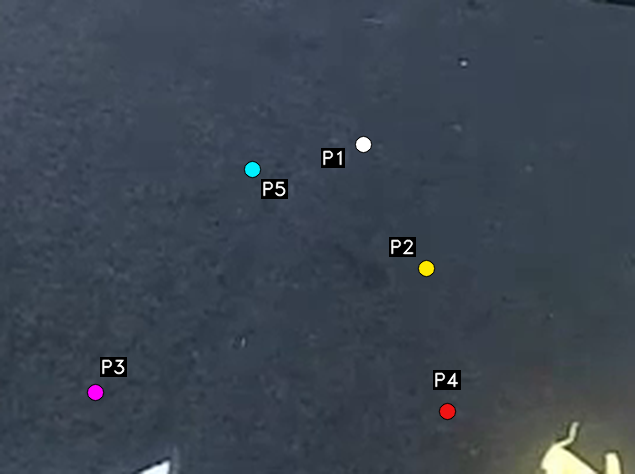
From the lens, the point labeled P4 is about 270 millimeters away.
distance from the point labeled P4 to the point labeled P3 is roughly 88 millimeters
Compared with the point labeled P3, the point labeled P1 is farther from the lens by 92 millimeters.
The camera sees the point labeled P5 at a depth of 333 millimeters.
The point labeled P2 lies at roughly 309 millimeters from the camera.
